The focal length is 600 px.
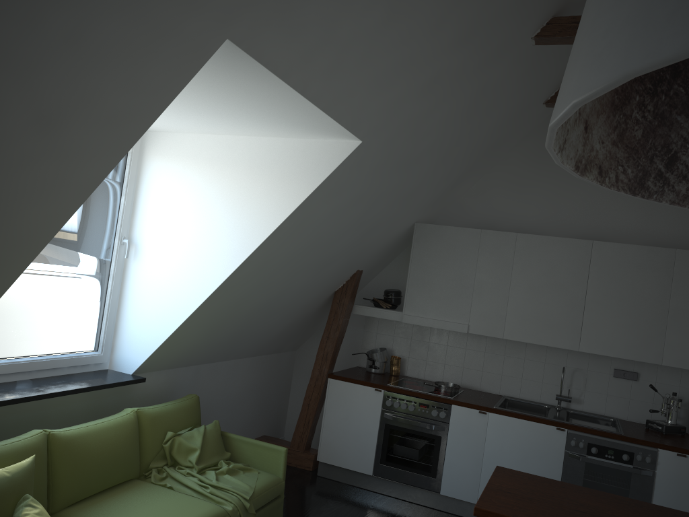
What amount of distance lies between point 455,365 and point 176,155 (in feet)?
10.5

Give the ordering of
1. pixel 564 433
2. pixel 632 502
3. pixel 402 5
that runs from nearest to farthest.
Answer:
pixel 402 5
pixel 632 502
pixel 564 433

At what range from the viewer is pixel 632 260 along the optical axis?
472 centimetres

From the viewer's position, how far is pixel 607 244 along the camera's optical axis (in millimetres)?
4798

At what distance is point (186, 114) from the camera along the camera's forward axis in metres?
3.40

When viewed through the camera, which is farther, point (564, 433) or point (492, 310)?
point (492, 310)

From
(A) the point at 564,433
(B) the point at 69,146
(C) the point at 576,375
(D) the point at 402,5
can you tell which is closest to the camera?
(B) the point at 69,146

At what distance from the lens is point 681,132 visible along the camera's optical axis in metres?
0.76

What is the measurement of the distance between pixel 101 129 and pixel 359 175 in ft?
6.44

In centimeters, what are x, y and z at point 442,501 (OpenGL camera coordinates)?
(80, -199, -489)

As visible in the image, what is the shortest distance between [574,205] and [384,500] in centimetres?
305

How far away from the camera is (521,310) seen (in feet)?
16.4

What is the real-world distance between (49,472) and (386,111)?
8.49 ft

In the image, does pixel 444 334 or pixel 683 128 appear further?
pixel 444 334

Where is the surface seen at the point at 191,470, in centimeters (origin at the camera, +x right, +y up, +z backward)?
(-95, -131, -369)

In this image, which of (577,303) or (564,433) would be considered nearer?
(564,433)

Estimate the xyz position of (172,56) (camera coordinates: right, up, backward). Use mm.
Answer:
(-590, 694, -2047)

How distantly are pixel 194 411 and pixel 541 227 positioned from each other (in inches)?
134

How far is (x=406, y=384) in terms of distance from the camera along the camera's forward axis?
17.4 ft

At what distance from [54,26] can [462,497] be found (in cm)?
440

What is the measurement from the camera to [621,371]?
5085mm

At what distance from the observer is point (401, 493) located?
502 centimetres

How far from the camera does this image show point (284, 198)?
3.63 metres
